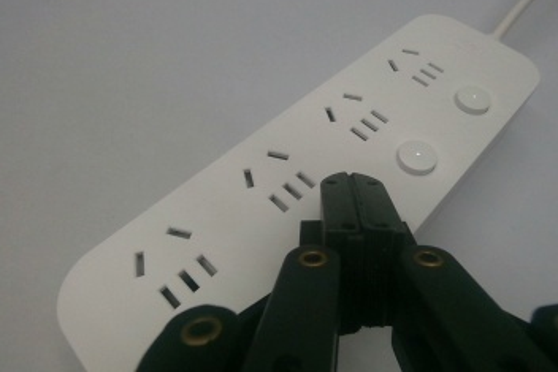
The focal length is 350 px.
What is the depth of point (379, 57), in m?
0.157
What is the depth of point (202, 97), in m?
0.182
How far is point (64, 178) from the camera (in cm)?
15.1
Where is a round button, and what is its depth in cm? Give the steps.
Pixel: (417, 155)
Opposite edges: (398, 158), (436, 158)
Apparent size = 436 - 398 = 38 px
Actual size ≈ 1.4 cm
Depth = focal length × actual size / apparent size = 350 × 1.4 / 38 = 12.9 cm
